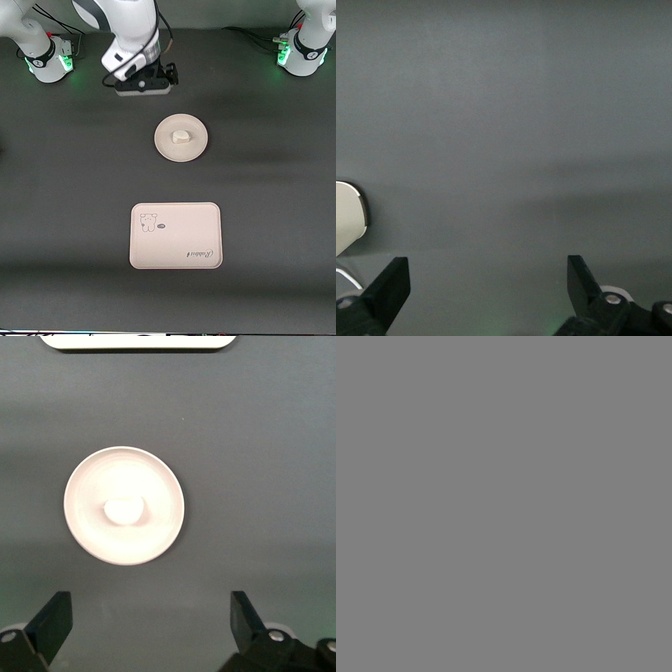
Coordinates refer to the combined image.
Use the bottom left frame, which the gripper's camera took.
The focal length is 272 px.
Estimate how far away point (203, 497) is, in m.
0.455
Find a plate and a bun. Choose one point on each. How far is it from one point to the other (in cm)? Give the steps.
Plate: pixel (92, 533), depth ~ 46.0 cm
Bun: pixel (123, 510), depth ~ 42.3 cm
Gap across the image ~ 7.0 cm
Depth gap = 46.0 - 42.3 = 3.7 cm
Total distance = sqrt(gap across the image**2 + depth gap**2) = sqrt(7.0**2 + 3.7**2) = 7.9 cm
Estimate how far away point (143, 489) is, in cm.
45.2
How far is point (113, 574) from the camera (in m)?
0.486
